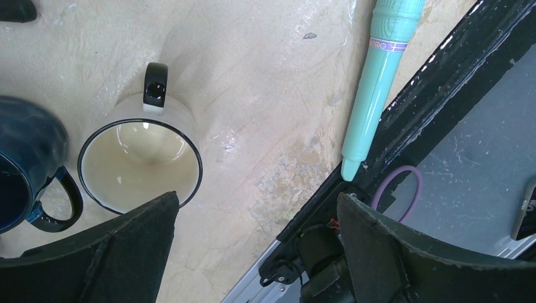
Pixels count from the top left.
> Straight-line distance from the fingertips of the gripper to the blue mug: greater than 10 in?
no
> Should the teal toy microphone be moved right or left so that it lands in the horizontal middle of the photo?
left
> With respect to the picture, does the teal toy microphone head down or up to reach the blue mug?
down
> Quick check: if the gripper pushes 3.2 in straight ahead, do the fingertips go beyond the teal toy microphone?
no
